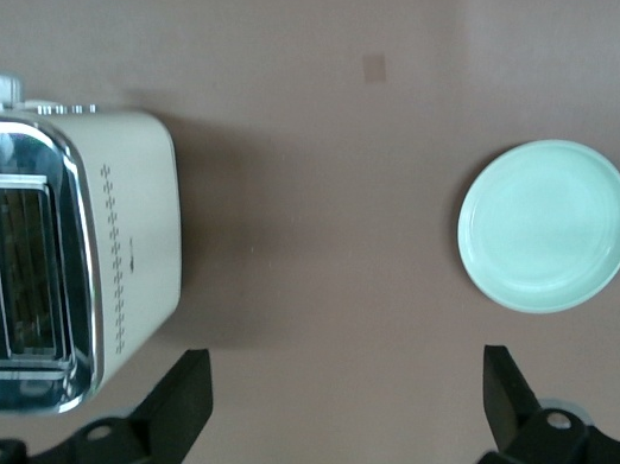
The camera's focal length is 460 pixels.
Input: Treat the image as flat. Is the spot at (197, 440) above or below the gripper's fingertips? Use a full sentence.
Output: In the image, the spot at (197, 440) is below the gripper's fingertips.
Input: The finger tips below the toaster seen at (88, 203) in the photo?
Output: Yes.
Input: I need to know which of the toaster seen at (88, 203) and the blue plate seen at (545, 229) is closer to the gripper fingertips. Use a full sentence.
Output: For the toaster seen at (88, 203) versus the blue plate seen at (545, 229), the item nearer the tool tip is the toaster.
